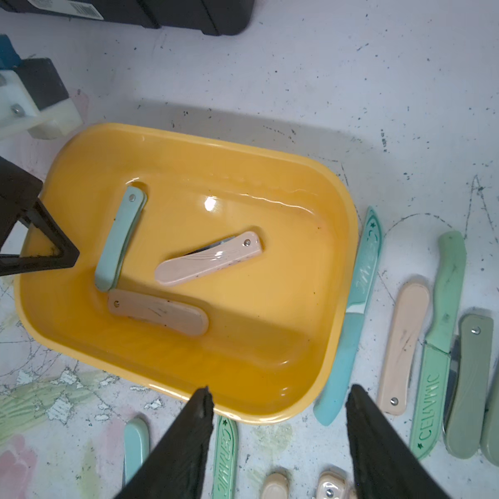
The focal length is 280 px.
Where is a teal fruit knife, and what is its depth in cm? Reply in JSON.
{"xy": [120, 237], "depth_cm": 26.7}
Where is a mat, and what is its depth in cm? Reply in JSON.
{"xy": [442, 107], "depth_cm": 23.9}
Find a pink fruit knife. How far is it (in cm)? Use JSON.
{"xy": [208, 258], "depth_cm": 25.1}
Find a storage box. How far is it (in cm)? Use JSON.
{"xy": [270, 332], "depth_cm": 24.4}
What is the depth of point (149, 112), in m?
0.289
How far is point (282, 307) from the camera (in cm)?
24.5
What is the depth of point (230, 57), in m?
0.278
